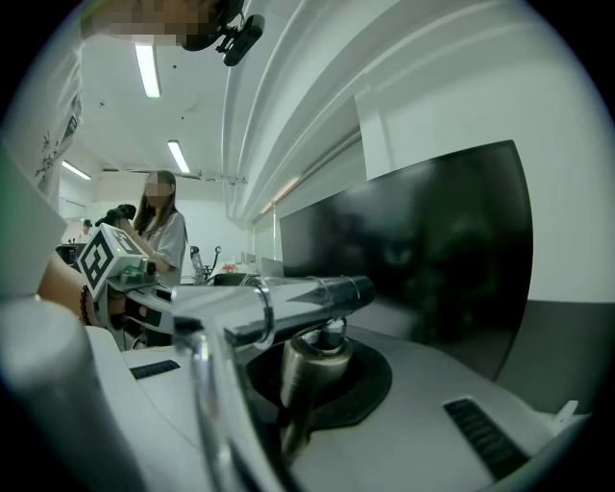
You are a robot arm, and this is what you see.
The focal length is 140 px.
> Is pixel column 277, row 196 more distant from the camera than 400 cm?
Nope.
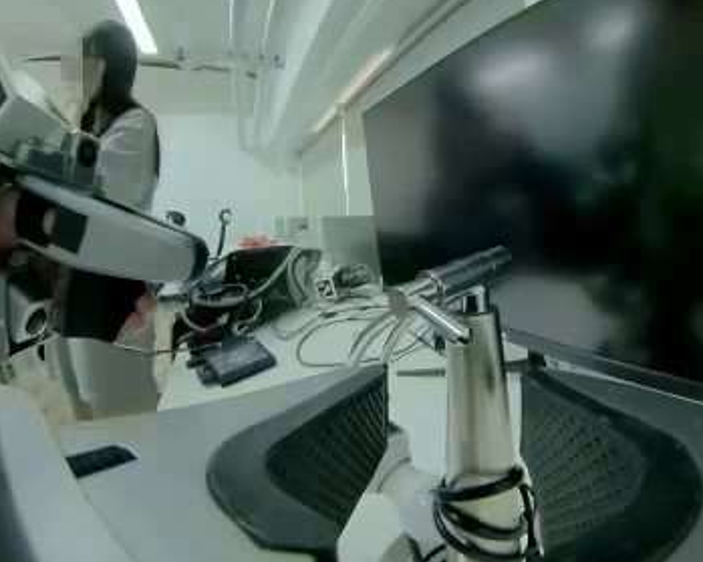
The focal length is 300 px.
> Is pixel column 256, row 188 more distant from the camera than 700 cm?
Nope.
